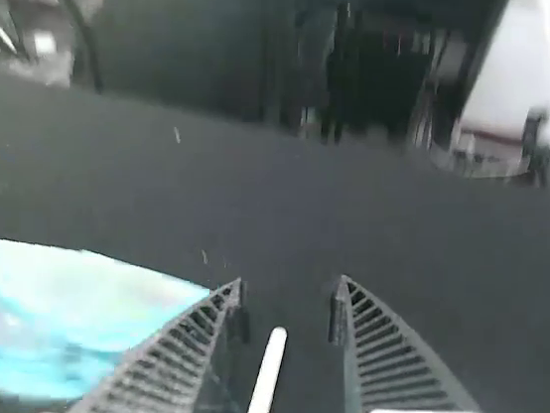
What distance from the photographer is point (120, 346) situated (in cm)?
32.1

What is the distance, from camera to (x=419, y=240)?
15.68 inches

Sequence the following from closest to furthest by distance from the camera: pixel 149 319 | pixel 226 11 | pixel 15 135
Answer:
pixel 149 319 → pixel 15 135 → pixel 226 11

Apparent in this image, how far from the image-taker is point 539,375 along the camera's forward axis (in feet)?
1.008

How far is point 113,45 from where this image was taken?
34.32 inches

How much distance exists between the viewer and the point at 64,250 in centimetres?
37.9

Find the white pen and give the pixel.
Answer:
(264, 385)

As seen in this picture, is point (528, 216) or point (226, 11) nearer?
point (528, 216)

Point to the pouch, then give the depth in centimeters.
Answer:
(61, 307), 34.2 centimeters

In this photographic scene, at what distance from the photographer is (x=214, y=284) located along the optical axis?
0.362 metres

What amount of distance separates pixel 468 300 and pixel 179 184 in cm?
28.8

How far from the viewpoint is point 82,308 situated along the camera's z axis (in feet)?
1.121

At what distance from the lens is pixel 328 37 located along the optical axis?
3.218 feet

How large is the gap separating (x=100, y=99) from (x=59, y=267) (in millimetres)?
276

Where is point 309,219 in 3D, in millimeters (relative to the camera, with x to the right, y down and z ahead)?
(32, 13, 417)

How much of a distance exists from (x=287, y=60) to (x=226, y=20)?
0.128 m

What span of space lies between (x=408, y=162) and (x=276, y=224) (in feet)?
0.568

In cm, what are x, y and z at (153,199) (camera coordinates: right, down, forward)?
(-11.7, -0.7, 43.7)

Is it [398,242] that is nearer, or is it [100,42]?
[398,242]
